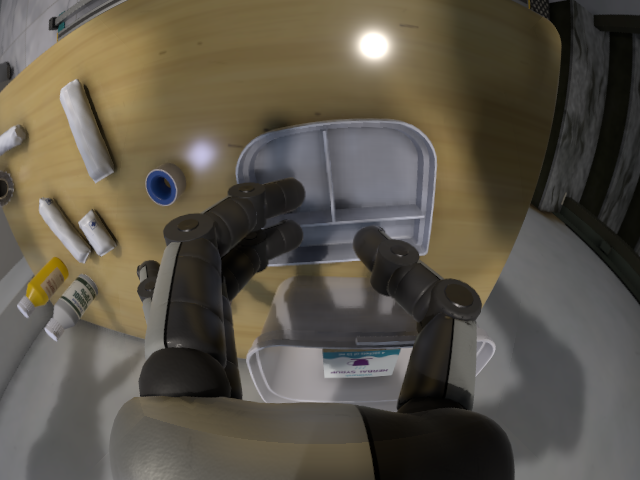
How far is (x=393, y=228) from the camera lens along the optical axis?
0.695 ft

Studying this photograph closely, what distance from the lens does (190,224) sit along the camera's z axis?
76 millimetres

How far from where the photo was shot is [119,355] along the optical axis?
1.036ft

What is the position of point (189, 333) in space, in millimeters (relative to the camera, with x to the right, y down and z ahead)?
(-25, 18, 44)

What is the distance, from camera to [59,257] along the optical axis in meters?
0.259

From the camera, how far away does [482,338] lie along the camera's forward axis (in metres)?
0.164

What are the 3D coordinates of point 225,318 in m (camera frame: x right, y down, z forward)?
(-0.032, 0.026, 0.080)

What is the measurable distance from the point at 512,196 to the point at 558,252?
2.378 ft

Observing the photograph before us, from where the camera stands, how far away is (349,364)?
244mm

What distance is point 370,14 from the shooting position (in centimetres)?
12.4

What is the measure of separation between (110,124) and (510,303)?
69.3cm

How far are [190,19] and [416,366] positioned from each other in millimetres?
238

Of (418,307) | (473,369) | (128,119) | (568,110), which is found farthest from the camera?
(568,110)

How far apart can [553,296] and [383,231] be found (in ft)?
2.072

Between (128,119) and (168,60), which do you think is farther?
(128,119)

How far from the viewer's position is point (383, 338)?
0.166 meters

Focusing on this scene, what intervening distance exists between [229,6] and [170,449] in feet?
0.711

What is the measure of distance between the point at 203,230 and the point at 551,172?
125.2cm

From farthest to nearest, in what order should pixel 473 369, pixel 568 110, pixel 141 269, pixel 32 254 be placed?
pixel 568 110
pixel 32 254
pixel 141 269
pixel 473 369

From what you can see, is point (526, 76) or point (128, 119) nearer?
point (526, 76)

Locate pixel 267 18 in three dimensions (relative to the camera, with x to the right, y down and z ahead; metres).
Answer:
(-0.035, -0.148, 0.127)

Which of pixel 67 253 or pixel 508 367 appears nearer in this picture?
pixel 67 253

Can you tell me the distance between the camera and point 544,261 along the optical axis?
1.816 feet
